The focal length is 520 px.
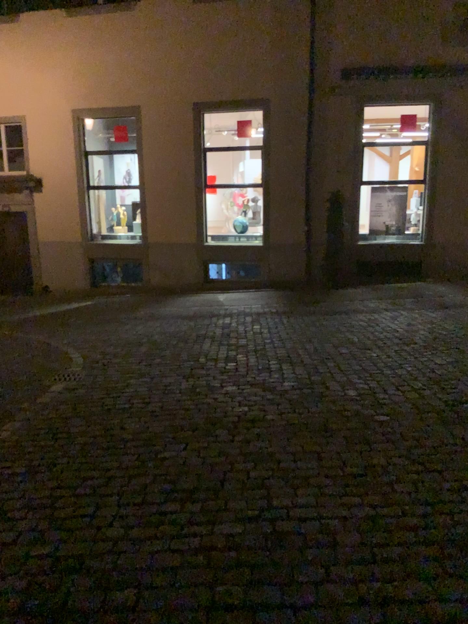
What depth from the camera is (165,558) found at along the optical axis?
2488mm

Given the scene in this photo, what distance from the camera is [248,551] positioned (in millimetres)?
2496

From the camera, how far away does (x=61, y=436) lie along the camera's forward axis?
4.12 meters

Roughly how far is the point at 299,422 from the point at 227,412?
67 cm

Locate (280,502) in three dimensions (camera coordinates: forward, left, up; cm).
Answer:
(294, -27, -111)

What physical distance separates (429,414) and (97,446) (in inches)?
101

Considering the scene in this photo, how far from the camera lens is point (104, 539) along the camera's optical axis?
8.77 ft

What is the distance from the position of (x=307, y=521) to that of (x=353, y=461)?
80 centimetres

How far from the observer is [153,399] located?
193 inches

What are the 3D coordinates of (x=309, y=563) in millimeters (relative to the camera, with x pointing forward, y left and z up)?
(2395, -351, -1184)

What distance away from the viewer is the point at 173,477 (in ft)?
10.9

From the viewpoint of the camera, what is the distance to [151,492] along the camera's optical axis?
10.3ft

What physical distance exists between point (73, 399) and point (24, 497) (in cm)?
187

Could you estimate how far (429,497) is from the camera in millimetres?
2898

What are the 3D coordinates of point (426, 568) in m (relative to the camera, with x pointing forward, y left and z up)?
(2.31, -0.86, -1.16)

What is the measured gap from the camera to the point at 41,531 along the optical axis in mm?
2775
